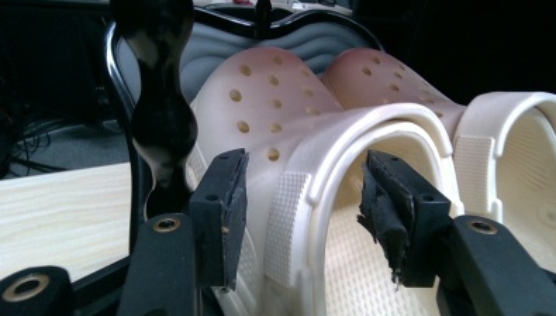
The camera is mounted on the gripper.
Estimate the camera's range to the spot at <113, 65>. 8.9 in.
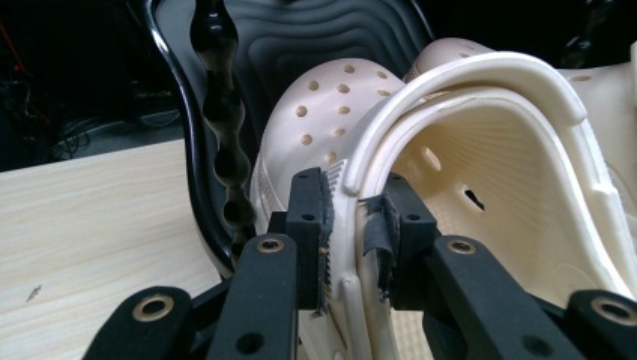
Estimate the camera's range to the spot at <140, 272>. 12.1 in.
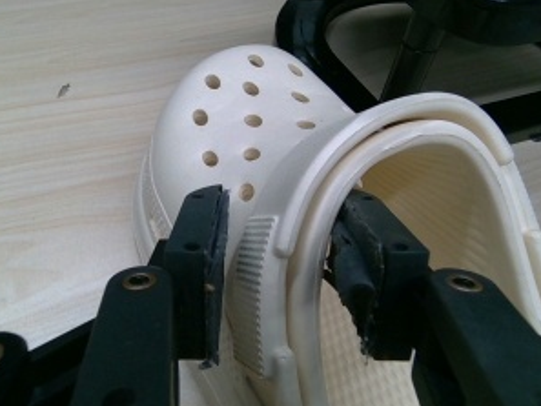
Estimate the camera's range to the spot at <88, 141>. 9.2 in.
